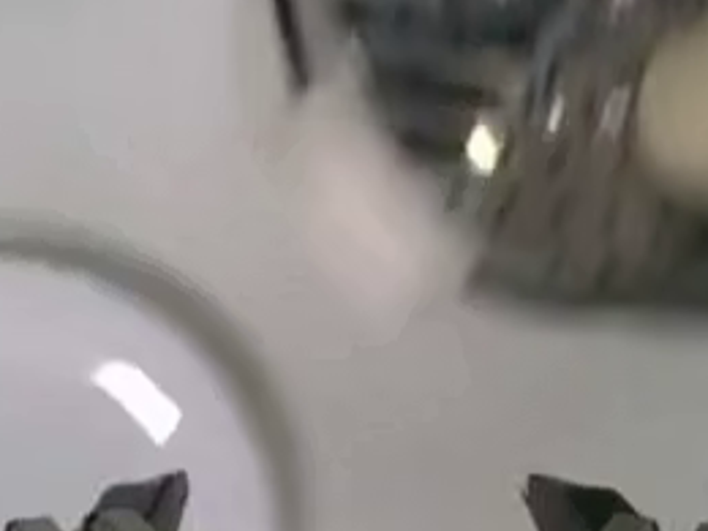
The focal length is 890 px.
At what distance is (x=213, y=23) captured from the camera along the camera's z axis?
488 millimetres

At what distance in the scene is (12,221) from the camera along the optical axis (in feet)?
1.508

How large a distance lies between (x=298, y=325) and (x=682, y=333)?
0.803 ft

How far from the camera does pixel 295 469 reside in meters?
0.500

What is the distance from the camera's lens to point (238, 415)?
0.477m

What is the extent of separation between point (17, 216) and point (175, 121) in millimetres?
98

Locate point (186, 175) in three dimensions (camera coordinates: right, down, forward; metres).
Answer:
(-0.092, -0.049, 0.484)

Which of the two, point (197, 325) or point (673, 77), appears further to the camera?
point (197, 325)

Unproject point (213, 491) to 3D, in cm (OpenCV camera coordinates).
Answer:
(-7.7, 12.3, 48.0)

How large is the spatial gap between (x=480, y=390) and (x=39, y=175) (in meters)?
0.277

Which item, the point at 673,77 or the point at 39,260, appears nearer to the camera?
the point at 673,77

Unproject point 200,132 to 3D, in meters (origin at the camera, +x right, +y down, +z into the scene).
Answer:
(-0.085, -0.073, 0.485)

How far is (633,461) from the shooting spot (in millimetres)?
555

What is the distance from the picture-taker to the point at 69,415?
46.2 centimetres

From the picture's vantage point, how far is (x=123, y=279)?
0.474 m

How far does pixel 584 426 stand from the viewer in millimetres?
547

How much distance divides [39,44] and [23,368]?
170mm

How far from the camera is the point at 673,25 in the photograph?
38.8 centimetres

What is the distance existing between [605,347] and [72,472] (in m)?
0.320

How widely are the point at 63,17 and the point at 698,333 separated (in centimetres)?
42.0
